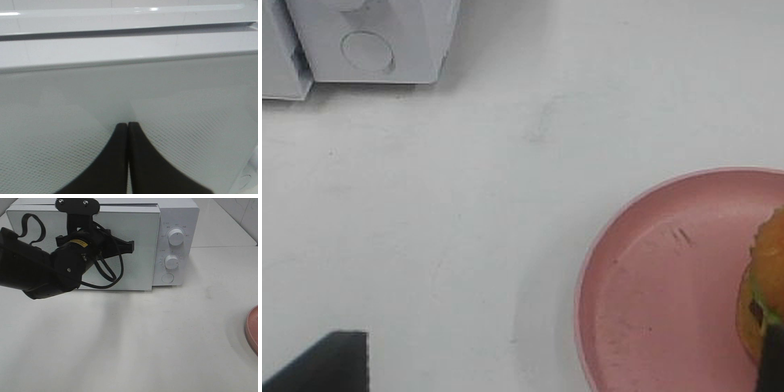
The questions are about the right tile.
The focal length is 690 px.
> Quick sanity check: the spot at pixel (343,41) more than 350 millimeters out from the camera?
yes
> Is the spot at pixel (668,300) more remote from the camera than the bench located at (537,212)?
no
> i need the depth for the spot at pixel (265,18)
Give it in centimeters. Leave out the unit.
49.5
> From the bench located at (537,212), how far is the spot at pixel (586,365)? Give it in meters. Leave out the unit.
0.131
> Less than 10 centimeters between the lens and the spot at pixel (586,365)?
no
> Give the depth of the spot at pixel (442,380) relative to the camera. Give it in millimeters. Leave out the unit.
387
